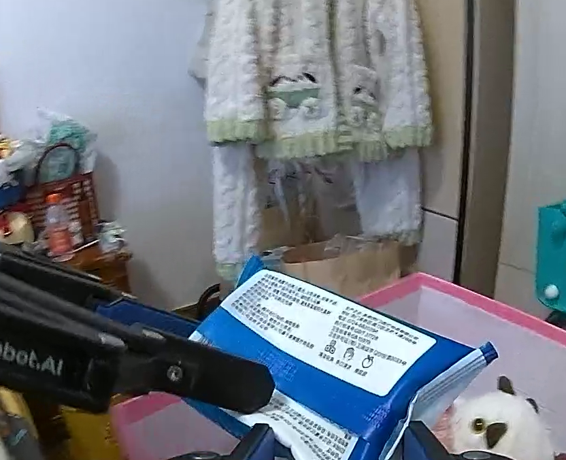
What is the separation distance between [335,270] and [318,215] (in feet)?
1.636

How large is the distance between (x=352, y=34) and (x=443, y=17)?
264 mm

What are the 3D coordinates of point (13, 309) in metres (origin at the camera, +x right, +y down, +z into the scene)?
(-0.067, 0.017, 0.111)

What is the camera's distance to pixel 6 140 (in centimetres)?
128.4

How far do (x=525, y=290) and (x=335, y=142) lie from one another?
556mm

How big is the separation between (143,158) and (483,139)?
1040 mm

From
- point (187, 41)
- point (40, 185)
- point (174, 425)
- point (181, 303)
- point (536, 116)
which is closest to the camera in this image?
point (174, 425)

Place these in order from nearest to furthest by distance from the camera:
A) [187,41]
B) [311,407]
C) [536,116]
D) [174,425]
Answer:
[311,407], [174,425], [536,116], [187,41]

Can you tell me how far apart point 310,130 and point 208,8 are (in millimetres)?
762

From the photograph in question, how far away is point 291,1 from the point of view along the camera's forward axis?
41.67 inches

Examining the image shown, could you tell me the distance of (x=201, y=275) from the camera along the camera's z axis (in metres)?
1.827

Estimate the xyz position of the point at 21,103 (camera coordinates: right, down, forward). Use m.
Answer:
(-0.790, -0.412, 1.364)

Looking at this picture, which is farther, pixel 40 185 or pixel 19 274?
pixel 40 185

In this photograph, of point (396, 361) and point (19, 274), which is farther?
point (19, 274)

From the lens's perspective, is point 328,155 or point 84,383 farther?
point 328,155

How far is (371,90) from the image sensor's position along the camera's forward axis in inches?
47.40

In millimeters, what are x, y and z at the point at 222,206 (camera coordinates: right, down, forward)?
(-142, -57, 1198)

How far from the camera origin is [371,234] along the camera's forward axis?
4.610ft

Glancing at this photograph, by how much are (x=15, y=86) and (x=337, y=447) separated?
155.0 cm

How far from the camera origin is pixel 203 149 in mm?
1726

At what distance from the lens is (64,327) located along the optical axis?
4.54 inches

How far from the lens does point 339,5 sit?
1116 millimetres

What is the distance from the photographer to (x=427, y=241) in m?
1.430
